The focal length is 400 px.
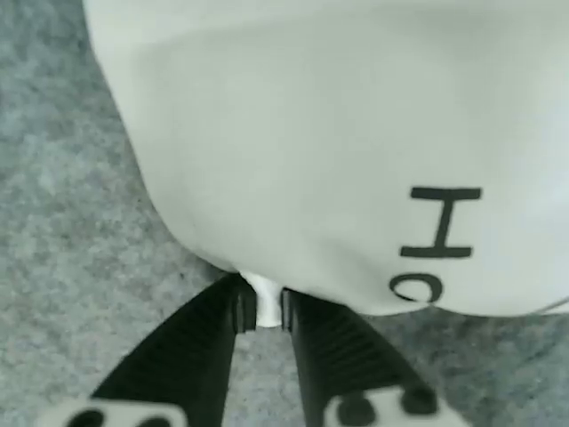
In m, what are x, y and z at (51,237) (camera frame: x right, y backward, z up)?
(-0.055, -0.096, -0.005)

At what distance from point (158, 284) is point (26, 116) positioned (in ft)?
0.167

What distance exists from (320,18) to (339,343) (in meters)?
0.071

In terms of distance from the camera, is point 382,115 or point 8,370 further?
point 8,370

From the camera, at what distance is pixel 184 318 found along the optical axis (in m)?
0.103

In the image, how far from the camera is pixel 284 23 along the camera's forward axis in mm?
71

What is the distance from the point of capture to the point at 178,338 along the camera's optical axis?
96mm

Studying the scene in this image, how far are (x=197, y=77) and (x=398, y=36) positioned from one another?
0.037 m

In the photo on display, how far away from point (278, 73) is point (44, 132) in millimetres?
48

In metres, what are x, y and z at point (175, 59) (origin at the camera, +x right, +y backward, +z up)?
(-0.020, -0.074, 0.029)

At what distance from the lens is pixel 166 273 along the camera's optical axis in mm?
106

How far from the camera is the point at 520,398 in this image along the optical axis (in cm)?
16.5

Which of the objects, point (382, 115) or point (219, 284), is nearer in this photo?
point (382, 115)

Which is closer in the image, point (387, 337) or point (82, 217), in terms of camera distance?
point (82, 217)

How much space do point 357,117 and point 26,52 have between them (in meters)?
0.062

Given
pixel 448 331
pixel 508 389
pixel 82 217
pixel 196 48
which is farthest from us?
pixel 508 389

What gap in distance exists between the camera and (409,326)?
0.132m

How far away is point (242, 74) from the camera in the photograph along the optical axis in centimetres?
7.6

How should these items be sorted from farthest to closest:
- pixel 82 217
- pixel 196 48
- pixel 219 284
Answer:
pixel 219 284, pixel 82 217, pixel 196 48

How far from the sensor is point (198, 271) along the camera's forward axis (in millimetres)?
107

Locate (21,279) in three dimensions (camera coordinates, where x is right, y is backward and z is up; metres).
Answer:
(-0.067, -0.103, -0.017)

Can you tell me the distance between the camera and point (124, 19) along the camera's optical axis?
0.069 m
